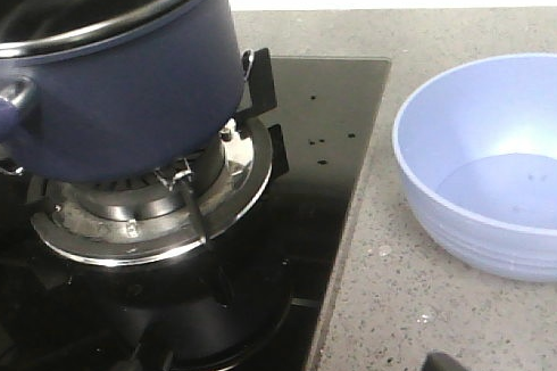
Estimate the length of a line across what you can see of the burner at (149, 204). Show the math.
Physical span ≈ 16.3 cm
Edge pixels: (40, 237), (271, 169)
Span in pixels = sqrt((271 - 40)^2 + (237 - 169)^2) = 241 px
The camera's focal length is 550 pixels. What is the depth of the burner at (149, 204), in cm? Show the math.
Distance = focal length * physical span / span in pixels = 550 * 16.3 / 241 = 37.2 cm
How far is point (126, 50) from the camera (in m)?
0.27
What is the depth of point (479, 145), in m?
0.36
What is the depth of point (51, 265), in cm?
36.5
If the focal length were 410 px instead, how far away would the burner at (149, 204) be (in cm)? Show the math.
Distance = focal length * physical span / span in pixels = 410 * 16.3 / 241 = 27.7 cm
